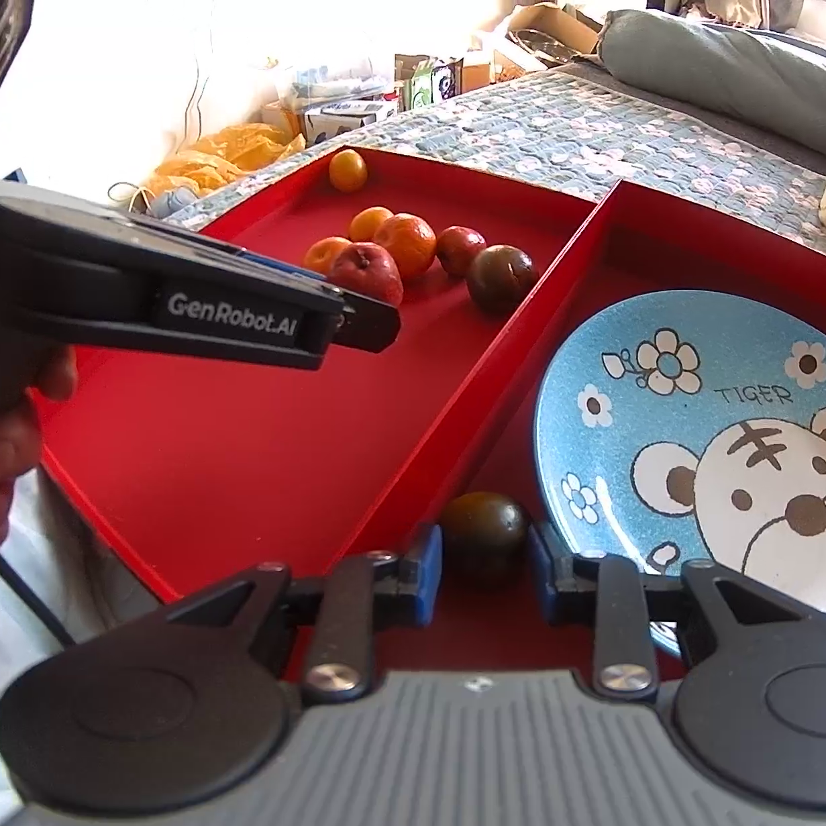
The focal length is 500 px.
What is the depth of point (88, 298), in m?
0.063
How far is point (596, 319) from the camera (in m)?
0.229
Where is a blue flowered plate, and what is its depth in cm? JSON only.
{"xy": [698, 422], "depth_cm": 22.6}
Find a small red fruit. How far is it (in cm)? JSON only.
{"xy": [459, 243], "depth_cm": 28.3}
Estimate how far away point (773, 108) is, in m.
0.536
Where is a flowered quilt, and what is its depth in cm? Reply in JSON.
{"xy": [560, 131], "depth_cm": 48.0}
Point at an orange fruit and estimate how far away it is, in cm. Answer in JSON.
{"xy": [407, 237], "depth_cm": 27.5}
